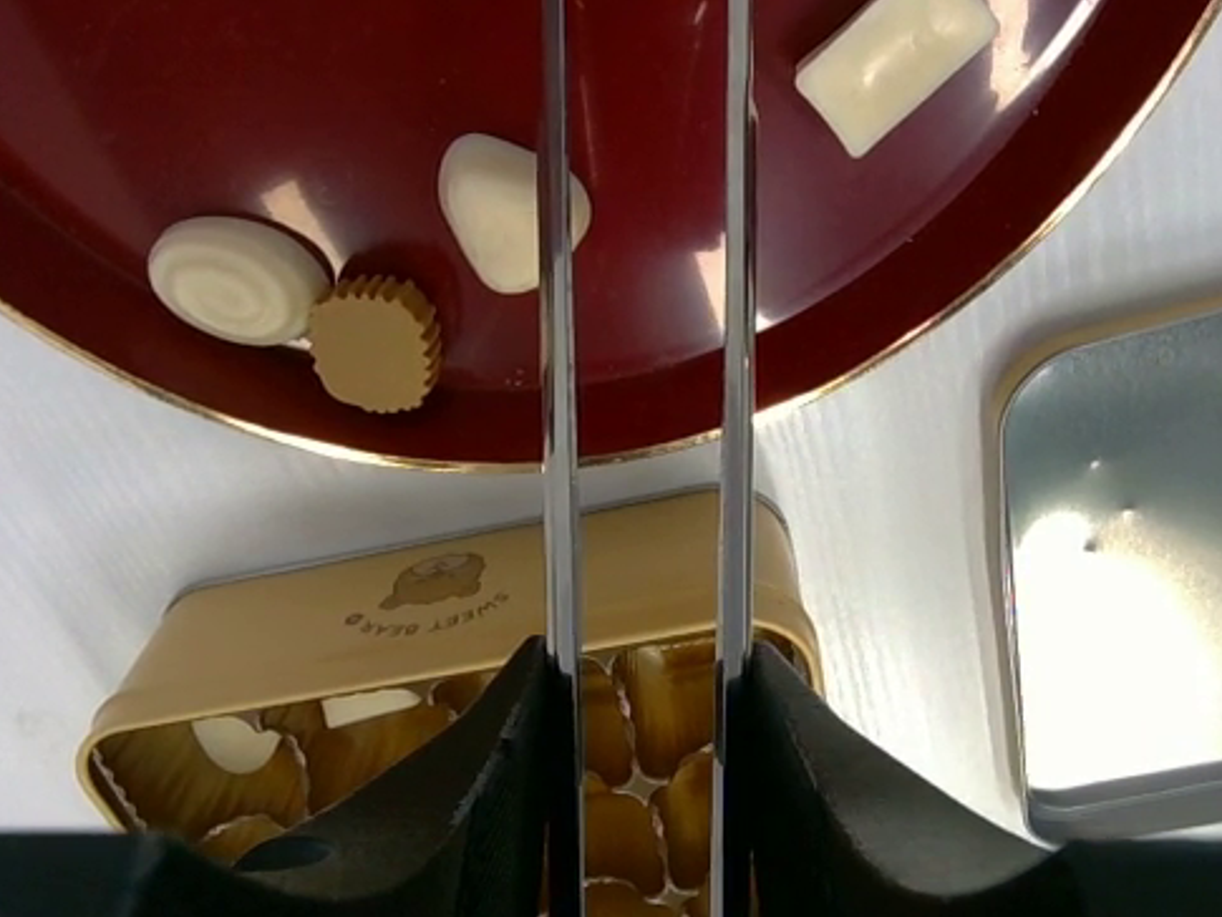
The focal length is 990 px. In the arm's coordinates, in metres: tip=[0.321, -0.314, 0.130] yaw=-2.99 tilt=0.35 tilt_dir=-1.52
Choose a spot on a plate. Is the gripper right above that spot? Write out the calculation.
Plate: pixel (76, 91)
Going straight down, the gripper lands at: (635, 410)
Gap right in the image: about -0.116 m
Gap up in the image: about 0.068 m
Image right, in the arm's axes = (cos(yaw), sin(yaw)) = (cos(-2.99), sin(-2.99)) = (-0.989, -0.151)
Image up, in the arm's axes = (-sin(yaw), cos(yaw)) = (0.151, -0.989)
Move = gap right * image right + gap up * image up = -0.116 * (-0.989, -0.151) + 0.068 * (0.151, -0.989) = (0.125, -0.050) m
Goal = tip + move = (0.321, -0.314) + (0.125, -0.050) = (0.446, -0.364) m
Length of the move = sqrt(0.125^2 + (-0.050)^2) = 0.135 m
Lined up (within 0.02 m)? 0.135 >= 0.02, so no
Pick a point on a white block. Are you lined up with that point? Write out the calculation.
White block: pixel (928, 23)
Going straight down, the gripper lands at: (635, 410)
Gap right in the image: about 0.057 m
Gap up in the image: about 0.082 m
Image right, in the arm's axes = (cos(yaw), sin(yaw)) = (cos(-2.99), sin(-2.99)) = (-0.989, -0.151)
Image up, in the arm's axes = (-sin(yaw), cos(yaw)) = (0.151, -0.989)
Move = gap right * image right + gap up * image up = 0.057 * (-0.989, -0.151) + 0.082 * (0.151, -0.989) = (-0.044, -0.090) m
Goal = tip + move = (0.321, -0.314) + (-0.044, -0.090) = (0.277, -0.404) m
Length of the move = sqrt((-0.044)^2 + (-0.090)^2) = 0.100 m
Lined up (within 0.02 m)? 0.100 >= 0.02, so no
